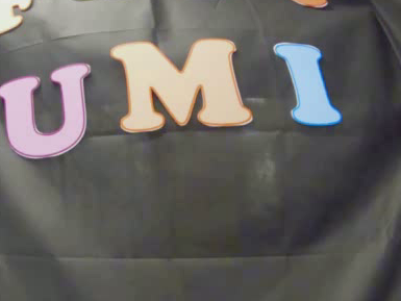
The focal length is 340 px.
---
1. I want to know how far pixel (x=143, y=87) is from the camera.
about 88.4 cm
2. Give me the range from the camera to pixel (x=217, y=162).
about 85.9 cm
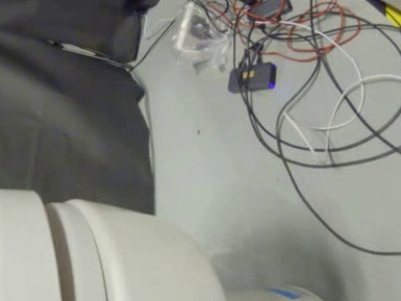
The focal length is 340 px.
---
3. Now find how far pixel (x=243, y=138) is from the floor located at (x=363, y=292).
about 38.2 cm
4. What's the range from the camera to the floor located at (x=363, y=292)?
about 37.1 cm
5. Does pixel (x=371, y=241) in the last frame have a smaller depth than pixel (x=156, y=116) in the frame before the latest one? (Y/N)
Y
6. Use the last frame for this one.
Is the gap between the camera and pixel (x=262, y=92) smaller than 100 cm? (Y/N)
Y
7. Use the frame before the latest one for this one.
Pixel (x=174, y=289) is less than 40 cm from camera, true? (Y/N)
N
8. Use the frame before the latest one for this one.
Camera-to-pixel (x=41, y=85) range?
about 90.1 cm
